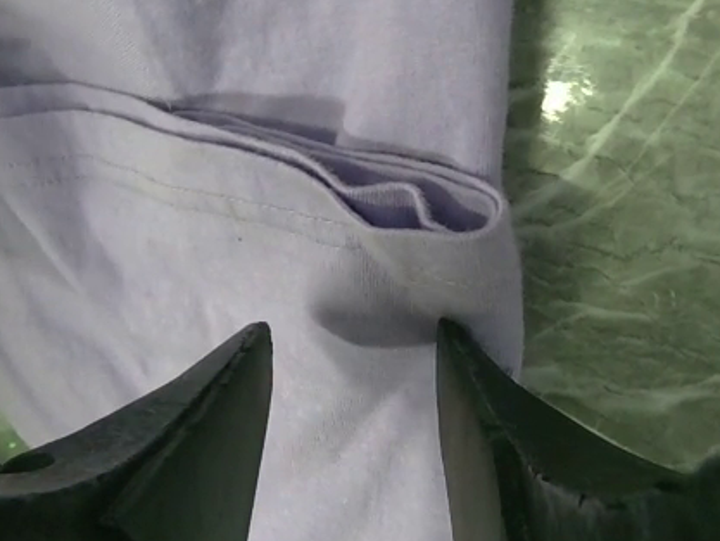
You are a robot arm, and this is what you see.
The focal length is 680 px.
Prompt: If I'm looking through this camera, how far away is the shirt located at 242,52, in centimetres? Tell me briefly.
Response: About 14.2 centimetres.

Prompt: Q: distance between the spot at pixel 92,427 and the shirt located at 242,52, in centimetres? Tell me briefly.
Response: approx 8.4 centimetres

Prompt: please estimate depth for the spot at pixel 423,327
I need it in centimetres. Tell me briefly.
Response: I'd say 14.4 centimetres.

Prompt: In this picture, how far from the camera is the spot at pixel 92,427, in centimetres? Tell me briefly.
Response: Somewhere near 9.2 centimetres.

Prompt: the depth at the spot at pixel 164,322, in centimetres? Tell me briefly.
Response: Estimated at 20.5 centimetres.

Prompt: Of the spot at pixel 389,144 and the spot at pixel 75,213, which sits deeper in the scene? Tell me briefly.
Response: Farther: the spot at pixel 75,213

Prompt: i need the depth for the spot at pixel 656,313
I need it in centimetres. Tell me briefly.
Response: Estimated at 11.8 centimetres.

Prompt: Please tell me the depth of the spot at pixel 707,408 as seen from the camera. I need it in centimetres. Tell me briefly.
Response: About 12.0 centimetres.

